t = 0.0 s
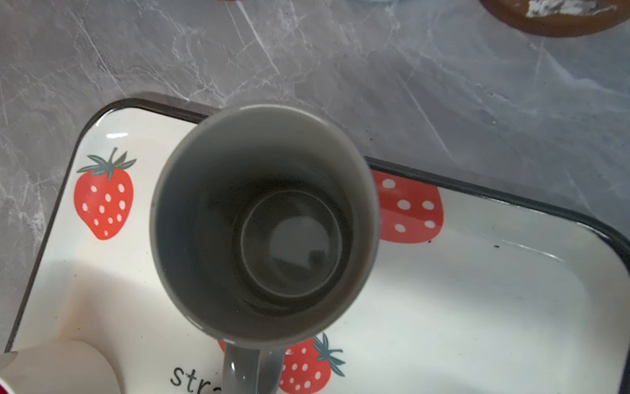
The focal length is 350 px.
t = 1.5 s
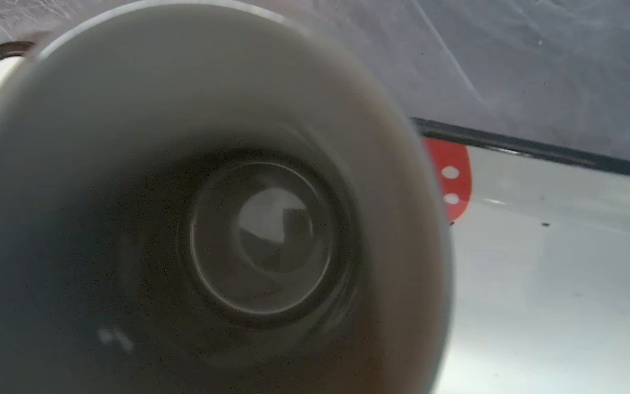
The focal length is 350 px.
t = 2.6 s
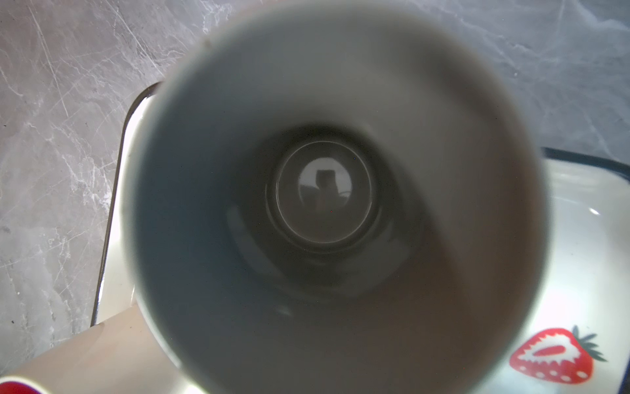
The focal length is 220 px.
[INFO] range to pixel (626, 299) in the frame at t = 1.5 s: 16 centimeters
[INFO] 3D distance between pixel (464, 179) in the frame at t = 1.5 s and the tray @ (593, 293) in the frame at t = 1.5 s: 6 centimeters
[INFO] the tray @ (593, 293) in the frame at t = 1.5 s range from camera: 16 centimeters
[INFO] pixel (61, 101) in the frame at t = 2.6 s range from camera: 22 centimeters
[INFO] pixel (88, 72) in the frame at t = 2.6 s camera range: 21 centimeters
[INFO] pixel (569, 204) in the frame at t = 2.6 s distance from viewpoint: 13 centimeters
